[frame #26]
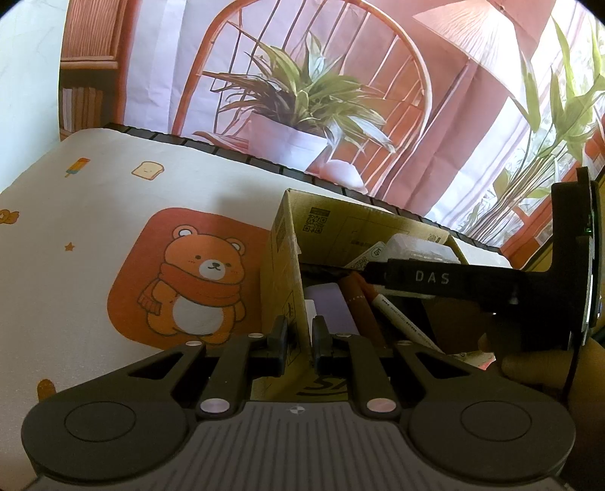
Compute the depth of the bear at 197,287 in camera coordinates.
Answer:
~25.4 cm
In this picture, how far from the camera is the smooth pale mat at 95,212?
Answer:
~26.3 cm
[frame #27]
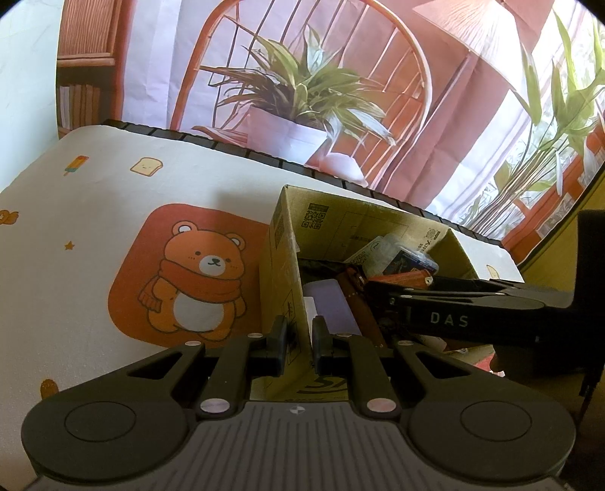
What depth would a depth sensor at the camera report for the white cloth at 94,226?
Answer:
~24.9 cm
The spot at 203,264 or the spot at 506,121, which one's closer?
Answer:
The spot at 203,264
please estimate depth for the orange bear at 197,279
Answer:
~25.7 cm
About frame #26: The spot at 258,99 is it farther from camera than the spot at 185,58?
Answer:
Yep
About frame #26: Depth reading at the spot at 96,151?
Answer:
~33.8 cm
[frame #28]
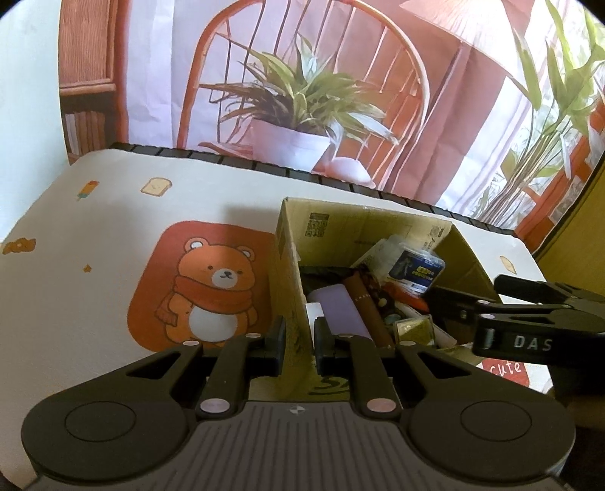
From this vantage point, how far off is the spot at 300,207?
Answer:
~24.4 cm
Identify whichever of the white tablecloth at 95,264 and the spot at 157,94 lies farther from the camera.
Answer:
The spot at 157,94
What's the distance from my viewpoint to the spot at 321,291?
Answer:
~25.7 cm
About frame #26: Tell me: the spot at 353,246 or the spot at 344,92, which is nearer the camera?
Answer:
The spot at 353,246
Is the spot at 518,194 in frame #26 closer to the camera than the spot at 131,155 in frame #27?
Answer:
Nope
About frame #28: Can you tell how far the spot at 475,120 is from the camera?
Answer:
~38.9 cm
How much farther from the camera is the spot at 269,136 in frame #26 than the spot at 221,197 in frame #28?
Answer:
11.1 cm
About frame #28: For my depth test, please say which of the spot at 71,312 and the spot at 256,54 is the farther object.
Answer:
The spot at 256,54
